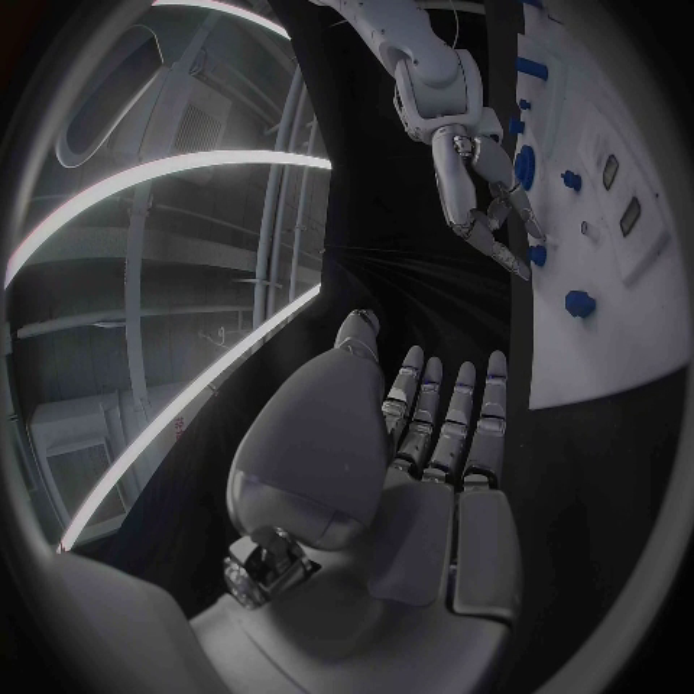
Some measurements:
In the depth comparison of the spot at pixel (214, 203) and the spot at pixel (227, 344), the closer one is the spot at pixel (214, 203).
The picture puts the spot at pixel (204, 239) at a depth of 5.6 ft.
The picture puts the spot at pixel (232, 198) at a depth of 6.2 ft.
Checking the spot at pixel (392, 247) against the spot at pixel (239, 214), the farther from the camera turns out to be the spot at pixel (239, 214).
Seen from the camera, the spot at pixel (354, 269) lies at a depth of 4.3 ft.
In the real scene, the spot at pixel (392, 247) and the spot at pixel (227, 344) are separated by 6.9 ft, point to point.
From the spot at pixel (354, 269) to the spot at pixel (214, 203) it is 6.1 ft.
